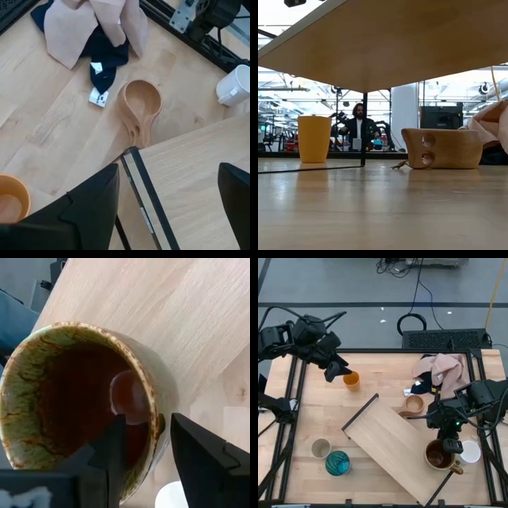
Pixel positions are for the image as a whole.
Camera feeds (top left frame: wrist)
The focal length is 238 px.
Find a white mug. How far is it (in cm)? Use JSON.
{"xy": [239, 83], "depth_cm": 59.0}
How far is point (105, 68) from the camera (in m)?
0.513
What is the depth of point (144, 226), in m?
0.461
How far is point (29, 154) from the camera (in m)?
0.421
